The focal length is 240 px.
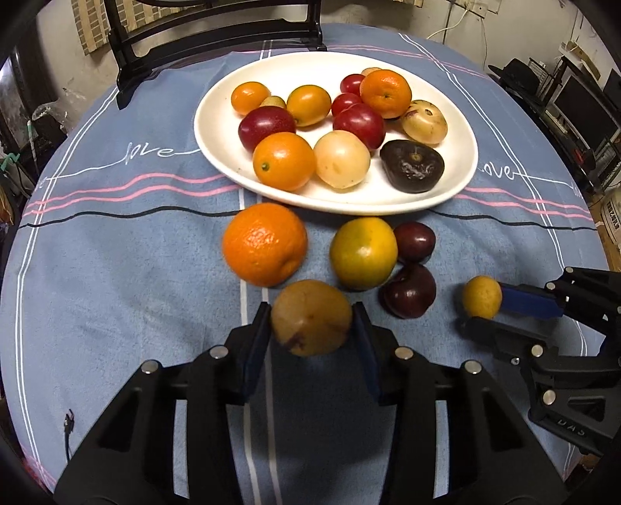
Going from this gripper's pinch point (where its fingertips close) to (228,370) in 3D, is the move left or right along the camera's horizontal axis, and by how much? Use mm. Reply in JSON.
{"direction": "left", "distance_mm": 28}

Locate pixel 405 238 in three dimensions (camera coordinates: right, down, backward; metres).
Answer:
(0.055, -0.005, -0.130)

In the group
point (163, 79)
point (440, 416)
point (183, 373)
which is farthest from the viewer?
point (163, 79)

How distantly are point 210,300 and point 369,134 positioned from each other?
0.504ft

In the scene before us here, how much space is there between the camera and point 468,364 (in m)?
0.06

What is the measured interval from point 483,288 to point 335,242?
90 millimetres

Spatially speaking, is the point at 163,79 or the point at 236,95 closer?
the point at 236,95

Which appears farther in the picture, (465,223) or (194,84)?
(194,84)

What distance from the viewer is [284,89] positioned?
0.722 ft

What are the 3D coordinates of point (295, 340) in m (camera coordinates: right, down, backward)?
(-0.007, 0.043, -0.102)

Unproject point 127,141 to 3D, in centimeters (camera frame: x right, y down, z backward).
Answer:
(-20.9, -11.9, -19.3)

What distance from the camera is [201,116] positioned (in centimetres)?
16.3

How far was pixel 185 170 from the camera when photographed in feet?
0.57

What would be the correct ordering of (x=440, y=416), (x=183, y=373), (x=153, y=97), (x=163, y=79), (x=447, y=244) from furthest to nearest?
(x=163, y=79) > (x=153, y=97) > (x=447, y=244) > (x=440, y=416) > (x=183, y=373)

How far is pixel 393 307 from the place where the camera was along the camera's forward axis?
0.404ft

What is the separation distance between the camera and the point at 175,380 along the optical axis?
0.214 feet

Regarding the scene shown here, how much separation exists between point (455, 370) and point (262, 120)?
0.17 meters

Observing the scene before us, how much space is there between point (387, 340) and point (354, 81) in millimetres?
231

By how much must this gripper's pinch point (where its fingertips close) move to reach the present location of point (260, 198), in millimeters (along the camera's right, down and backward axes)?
(-34, -68, -30)

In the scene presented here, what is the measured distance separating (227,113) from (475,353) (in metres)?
0.28

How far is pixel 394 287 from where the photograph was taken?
123 mm

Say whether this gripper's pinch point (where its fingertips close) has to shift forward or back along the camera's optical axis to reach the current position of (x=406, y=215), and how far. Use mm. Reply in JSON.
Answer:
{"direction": "forward", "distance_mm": 30}

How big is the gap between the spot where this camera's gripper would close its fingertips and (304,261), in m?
0.03

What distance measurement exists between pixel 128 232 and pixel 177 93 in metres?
0.21

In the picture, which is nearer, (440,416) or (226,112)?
(440,416)

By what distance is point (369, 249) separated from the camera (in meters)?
0.12

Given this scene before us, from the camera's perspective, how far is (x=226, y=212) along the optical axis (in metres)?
0.16
